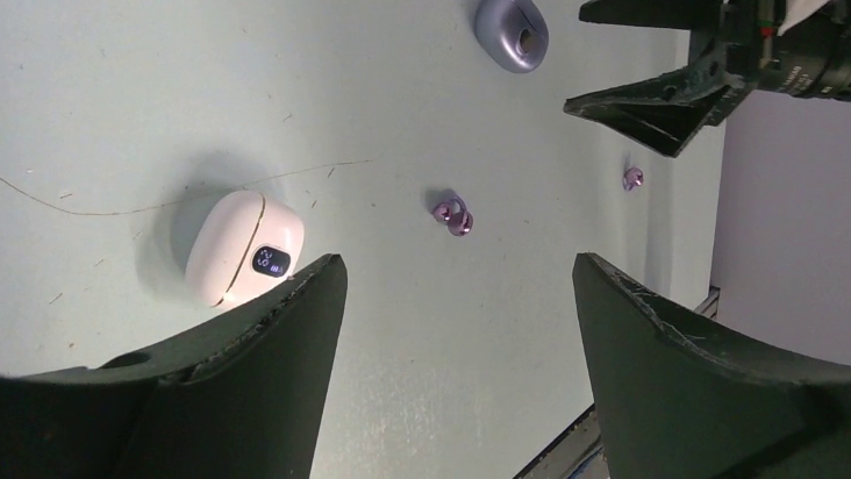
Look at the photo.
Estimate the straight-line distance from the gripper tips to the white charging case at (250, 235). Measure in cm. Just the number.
11.3

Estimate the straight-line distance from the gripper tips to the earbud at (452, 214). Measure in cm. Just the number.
19.0

